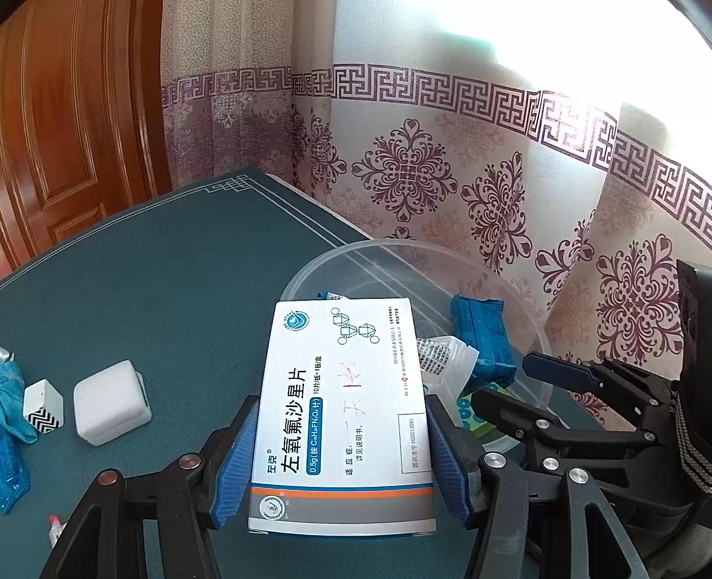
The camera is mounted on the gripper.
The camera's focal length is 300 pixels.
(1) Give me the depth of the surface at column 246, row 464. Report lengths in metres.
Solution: 0.082 metres
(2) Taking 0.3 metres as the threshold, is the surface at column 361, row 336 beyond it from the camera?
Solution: nope
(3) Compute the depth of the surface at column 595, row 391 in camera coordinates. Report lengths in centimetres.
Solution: 14.2 centimetres
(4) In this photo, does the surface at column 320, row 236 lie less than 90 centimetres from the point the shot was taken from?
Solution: yep
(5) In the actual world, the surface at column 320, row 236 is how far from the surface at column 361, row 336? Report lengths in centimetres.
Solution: 26.1 centimetres
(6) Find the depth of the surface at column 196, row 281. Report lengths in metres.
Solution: 0.286 metres
